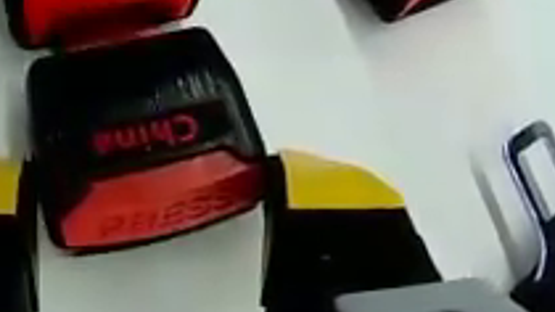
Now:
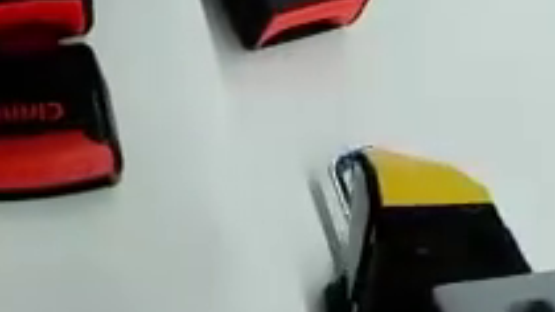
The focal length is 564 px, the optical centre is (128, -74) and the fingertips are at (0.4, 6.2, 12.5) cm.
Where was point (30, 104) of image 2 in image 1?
[150, 123]
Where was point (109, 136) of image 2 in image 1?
[256, 144]
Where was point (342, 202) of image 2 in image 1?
[519, 188]
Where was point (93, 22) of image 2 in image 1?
out of view
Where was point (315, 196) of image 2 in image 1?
[481, 184]
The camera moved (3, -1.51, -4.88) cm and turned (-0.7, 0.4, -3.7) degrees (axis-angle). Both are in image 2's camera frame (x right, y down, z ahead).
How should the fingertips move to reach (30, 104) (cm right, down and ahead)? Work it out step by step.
In image 1: (150, 123)
Lens distortion: small
Without the rotation = (150, 123) rotated by (0.7, -0.4, 3.7) degrees = (133, 116)
Shift in x = 133 - 30 = 103 px
Pixels from centre = 133 - 128 = 5 px
Depth = (focal length * move right - pixels from centre * move ahead) / shift = (564 * 3 - 5 * (-4.88)) / 103 = (1692 - (-24.4)) / 103 = 1716.4 / 103 = 16.7 cm
Right of the camera: about -3.0 cm
Down from the camera: about 5.5 cm
Offset = (right, down, depth) - fingertips = (-3.0, 5.5, 16.7) - (0.4, 6.2, 12.5) = (-3.4, -0.7, 4.2) cm
Would the fingertips close on that exact spot? no
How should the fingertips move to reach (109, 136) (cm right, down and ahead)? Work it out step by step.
In image 1: (256, 144)
Lens distortion: large, but it has little effect on this depth
Without the rotation = (256, 144) rotated by (0.7, -0.4, 3.7) degrees = (237, 143)
Shift in x = 237 - 109 = 128 px
Pixels from centre = 237 - 128 = 109 px
Depth = (focal length * move right - pixels from centre * move ahead) / shift = (564 * 3 - 109 * (-4.88)) / 128 = (1692 - (-531.92)) / 128 = 2223.92 / 128 = 17.4 cm
Right of the camera: about -0.6 cm
Down from the camera: about 6.8 cm
Offset = (right, down, depth) - fingertips = (-0.6, 6.8, 17.4) - (0.4, 6.2, 12.5) = (-1.0, 0.6, 4.9) cm
Would the fingertips close on that exact spot? no
